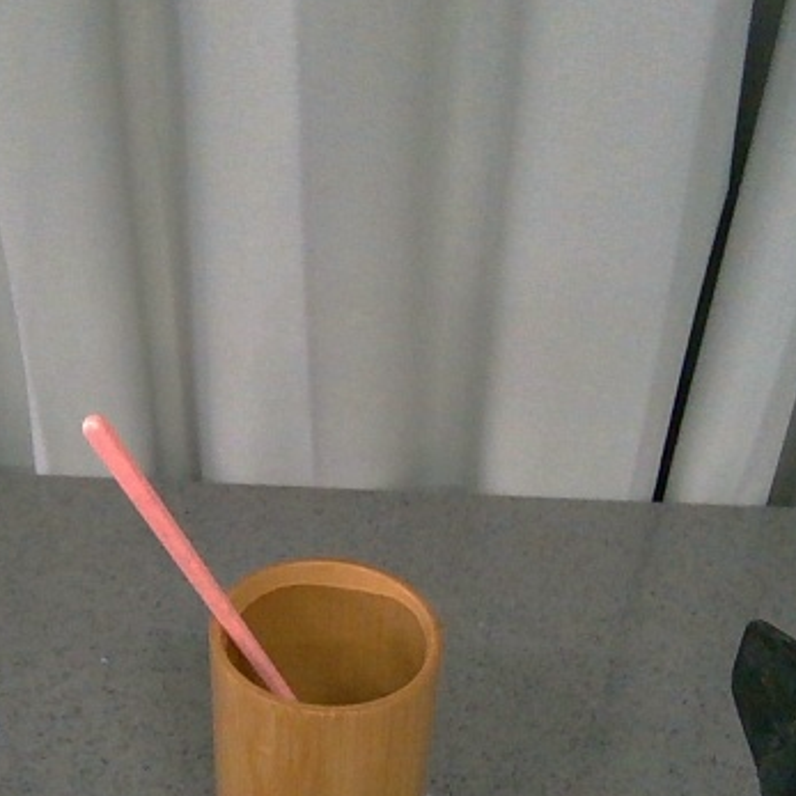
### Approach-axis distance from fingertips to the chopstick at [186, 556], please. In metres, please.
0.172 m

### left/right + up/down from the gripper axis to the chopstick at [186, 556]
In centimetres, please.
left 3.6 cm, down 11.8 cm

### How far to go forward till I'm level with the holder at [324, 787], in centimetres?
13.1 cm

